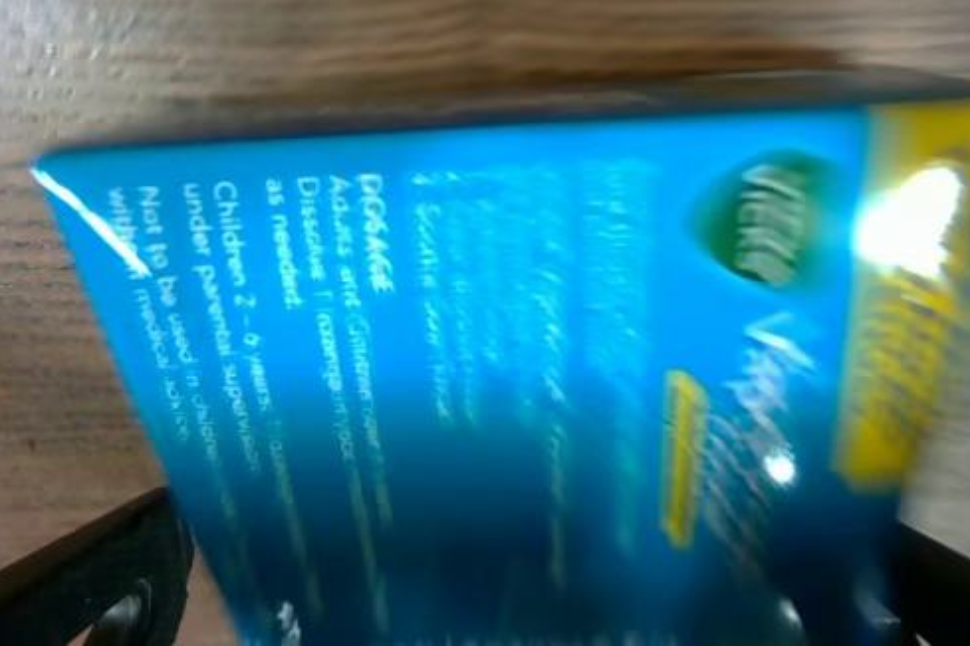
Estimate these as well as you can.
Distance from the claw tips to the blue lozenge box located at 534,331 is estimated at 45 millimetres.
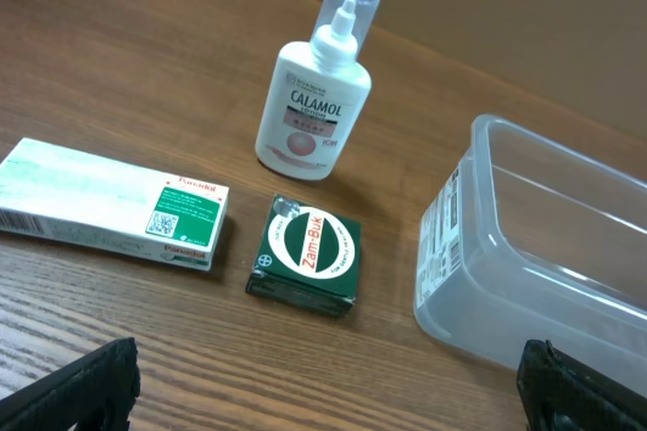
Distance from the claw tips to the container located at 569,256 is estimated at 313 millimetres.
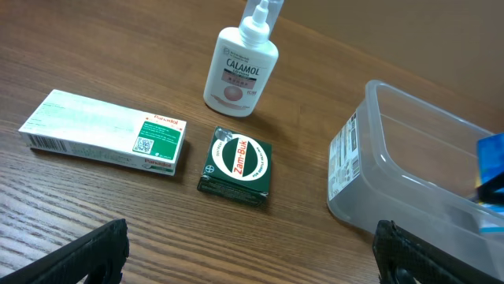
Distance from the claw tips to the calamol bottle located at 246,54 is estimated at 189 millimetres.
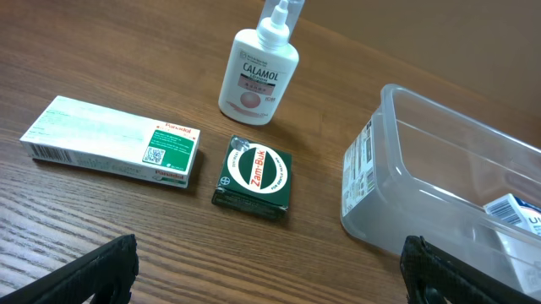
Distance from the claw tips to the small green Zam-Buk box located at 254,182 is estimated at 138 millimetres.
